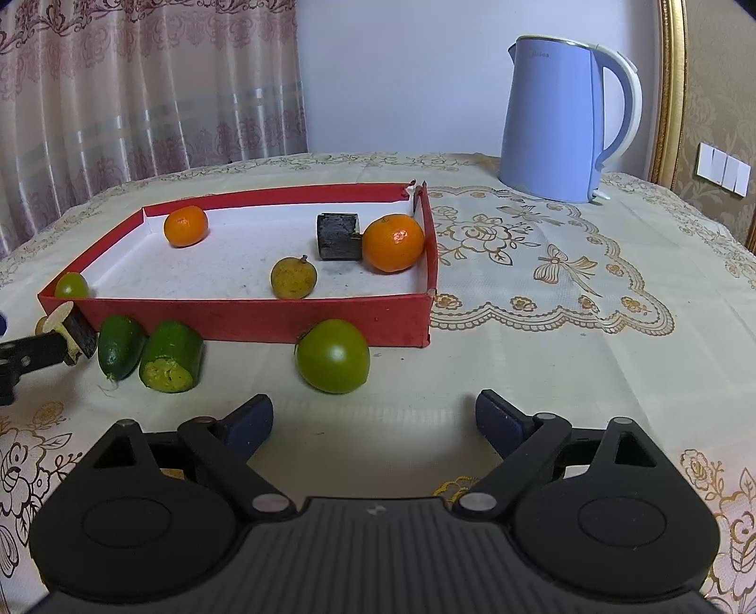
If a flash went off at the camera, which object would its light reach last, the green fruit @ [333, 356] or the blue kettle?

The blue kettle

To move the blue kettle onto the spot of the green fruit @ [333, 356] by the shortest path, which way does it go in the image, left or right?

Left

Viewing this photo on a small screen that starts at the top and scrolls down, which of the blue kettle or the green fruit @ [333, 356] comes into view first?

The blue kettle

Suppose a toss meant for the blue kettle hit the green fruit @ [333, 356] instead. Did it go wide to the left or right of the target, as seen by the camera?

Left

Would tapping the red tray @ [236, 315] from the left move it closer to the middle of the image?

Yes

